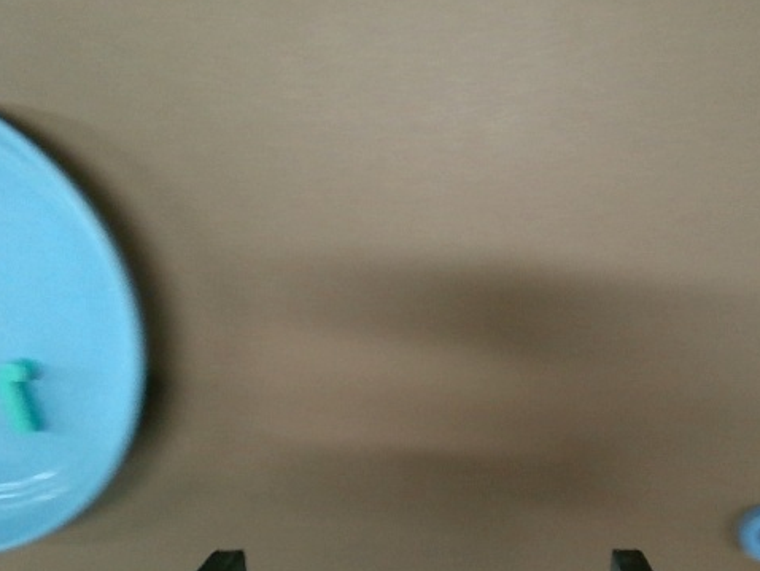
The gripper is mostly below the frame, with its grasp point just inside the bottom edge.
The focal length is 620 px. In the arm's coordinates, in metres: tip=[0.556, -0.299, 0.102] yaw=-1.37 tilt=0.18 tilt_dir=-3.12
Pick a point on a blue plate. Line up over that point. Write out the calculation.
Blue plate: at (48, 326)
Where the gripper would land: (452, 406)
Error right in the image ≈ -0.170 m
Error up in the image ≈ 0.041 m
Image right, in the arm's axes = (cos(yaw), sin(yaw)) = (cos(-1.37), sin(-1.37)) = (0.199, -0.980)
Image up, in the arm's axes = (-sin(yaw), cos(yaw)) = (0.980, 0.199)
Move = error right × image right + error up × image up = -0.170 × (0.199, -0.980) + 0.041 × (0.980, 0.199) = (0.006, 0.175) m
Target = tip + move = (0.556, -0.299) + (0.006, 0.175) = (0.562, -0.124) m
Distance to move = √(0.006² + 0.175²) = 0.175 m
Lined up already (within 0.02 m)? 0.175 ≥ 0.02, so no
